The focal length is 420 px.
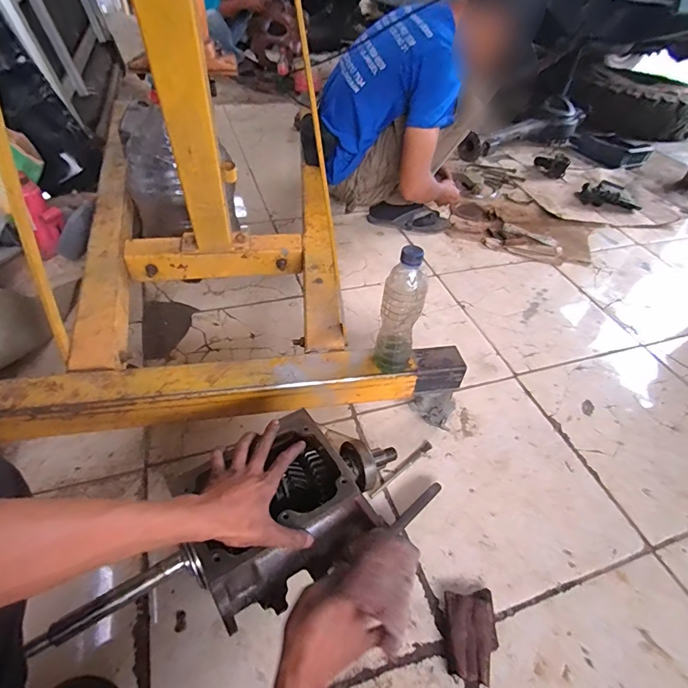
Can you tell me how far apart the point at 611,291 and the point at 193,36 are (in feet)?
4.041

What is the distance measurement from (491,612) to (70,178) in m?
1.554

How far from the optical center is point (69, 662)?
0.533 meters

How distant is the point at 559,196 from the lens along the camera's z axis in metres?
1.611

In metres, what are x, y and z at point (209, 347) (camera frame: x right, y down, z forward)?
(-0.311, 0.007, 0.967)

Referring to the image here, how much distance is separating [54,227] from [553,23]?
2.311 meters

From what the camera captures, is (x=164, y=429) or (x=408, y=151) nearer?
(x=164, y=429)

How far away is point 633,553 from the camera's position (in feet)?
2.328

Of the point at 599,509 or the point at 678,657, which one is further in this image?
the point at 599,509

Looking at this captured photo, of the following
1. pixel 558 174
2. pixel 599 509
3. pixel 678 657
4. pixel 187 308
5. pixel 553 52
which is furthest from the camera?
pixel 553 52

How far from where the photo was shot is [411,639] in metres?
0.600

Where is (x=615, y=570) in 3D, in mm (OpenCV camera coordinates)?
(449, 374, 692)

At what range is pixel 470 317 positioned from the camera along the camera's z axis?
1.105m

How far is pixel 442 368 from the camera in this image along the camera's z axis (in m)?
0.758

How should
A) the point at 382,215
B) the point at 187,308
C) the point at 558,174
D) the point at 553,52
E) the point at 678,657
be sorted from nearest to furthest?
the point at 678,657
the point at 187,308
the point at 382,215
the point at 558,174
the point at 553,52

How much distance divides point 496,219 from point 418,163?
48.1 centimetres

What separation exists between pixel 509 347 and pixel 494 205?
0.739m

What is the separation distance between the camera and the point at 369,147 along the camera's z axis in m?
1.185

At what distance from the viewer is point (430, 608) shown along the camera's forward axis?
627mm

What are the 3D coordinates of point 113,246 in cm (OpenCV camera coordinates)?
(-51.0, -21.7, 92.4)

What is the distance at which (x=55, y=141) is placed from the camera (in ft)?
4.069

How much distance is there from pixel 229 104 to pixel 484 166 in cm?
129.9

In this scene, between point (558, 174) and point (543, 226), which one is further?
point (558, 174)
